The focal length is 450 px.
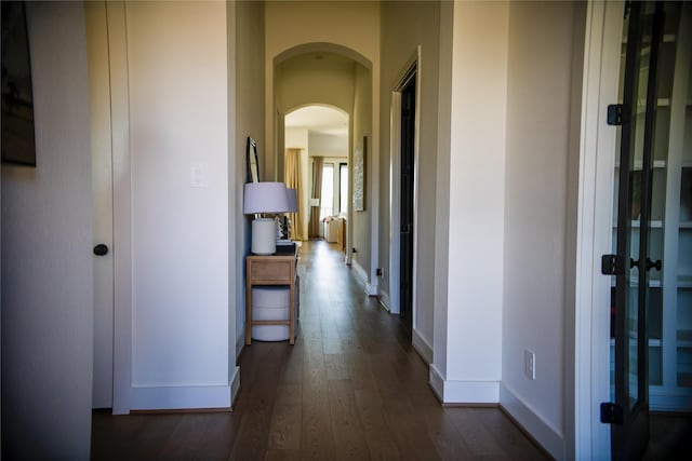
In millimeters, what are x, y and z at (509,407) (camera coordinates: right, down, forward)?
(845, 914, 2297)

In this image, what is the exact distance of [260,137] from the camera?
14.9 ft

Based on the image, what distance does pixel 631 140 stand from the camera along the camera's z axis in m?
1.64

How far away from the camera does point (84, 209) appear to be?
108 centimetres

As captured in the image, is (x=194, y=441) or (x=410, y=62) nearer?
(x=194, y=441)

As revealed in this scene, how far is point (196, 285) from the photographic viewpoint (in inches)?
91.5

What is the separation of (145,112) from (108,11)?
0.51m

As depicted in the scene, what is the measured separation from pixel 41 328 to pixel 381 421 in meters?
1.69

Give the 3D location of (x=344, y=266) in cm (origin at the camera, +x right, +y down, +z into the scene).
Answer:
(-3, 65, 805)

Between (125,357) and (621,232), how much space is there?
2339mm

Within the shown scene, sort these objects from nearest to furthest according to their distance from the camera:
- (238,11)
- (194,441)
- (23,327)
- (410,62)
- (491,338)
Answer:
(23,327) < (194,441) < (491,338) < (238,11) < (410,62)

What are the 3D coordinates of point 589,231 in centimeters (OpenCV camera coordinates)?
(93, 0, 170)

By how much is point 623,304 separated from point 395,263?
285cm

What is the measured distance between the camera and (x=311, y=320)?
4.28 m

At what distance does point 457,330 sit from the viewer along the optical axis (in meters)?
2.41

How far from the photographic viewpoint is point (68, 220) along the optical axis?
3.43ft

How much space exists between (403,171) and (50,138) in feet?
12.0

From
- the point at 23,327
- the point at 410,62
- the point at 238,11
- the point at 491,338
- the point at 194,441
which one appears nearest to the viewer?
the point at 23,327

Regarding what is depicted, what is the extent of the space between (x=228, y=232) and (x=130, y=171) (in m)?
0.57

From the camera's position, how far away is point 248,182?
11.1 ft

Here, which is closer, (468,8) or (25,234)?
(25,234)

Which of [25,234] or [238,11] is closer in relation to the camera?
[25,234]

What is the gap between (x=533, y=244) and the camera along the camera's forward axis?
207 centimetres
